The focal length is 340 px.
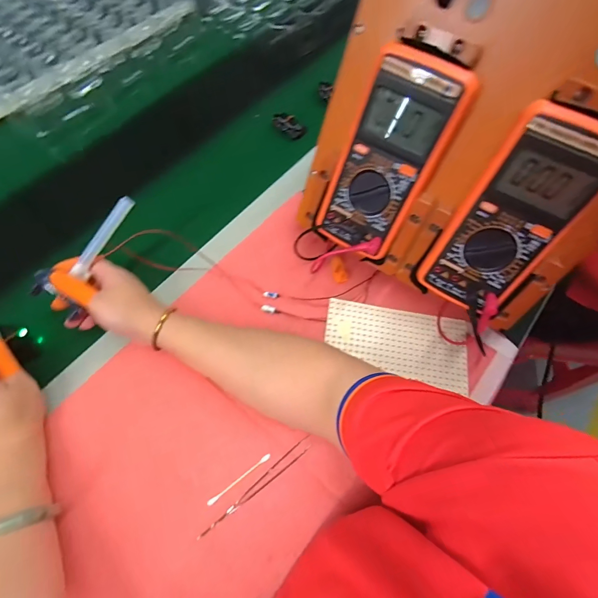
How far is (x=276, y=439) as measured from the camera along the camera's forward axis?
35.5cm

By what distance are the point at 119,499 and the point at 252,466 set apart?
0.130 m

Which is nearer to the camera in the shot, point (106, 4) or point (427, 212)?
point (427, 212)

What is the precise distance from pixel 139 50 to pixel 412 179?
56.5 centimetres

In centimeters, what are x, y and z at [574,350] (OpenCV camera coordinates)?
(60.5, 11.4, 74.7)

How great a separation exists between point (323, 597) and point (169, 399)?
23.0 cm

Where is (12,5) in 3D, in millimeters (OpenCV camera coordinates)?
(-511, -523, 606)

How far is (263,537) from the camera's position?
32.3 centimetres

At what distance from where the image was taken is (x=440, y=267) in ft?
1.149

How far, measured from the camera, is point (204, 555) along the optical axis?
310 millimetres

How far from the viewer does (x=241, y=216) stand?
1.531ft

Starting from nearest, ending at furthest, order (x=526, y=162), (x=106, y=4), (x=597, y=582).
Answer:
1. (x=597, y=582)
2. (x=526, y=162)
3. (x=106, y=4)

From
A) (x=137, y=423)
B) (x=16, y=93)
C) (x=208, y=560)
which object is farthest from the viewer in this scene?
(x=16, y=93)

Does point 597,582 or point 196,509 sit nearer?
point 597,582

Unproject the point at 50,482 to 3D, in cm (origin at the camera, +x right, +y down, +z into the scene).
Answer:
(-24.0, 17.8, 32.9)

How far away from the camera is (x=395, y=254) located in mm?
375

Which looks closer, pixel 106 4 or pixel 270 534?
pixel 270 534

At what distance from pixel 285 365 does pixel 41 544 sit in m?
0.243

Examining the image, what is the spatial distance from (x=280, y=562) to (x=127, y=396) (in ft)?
0.734

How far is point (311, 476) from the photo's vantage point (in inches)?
13.58

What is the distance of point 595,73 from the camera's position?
0.862 ft

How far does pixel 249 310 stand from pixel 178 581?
0.864 ft

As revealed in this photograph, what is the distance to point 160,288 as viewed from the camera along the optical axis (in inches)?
16.38
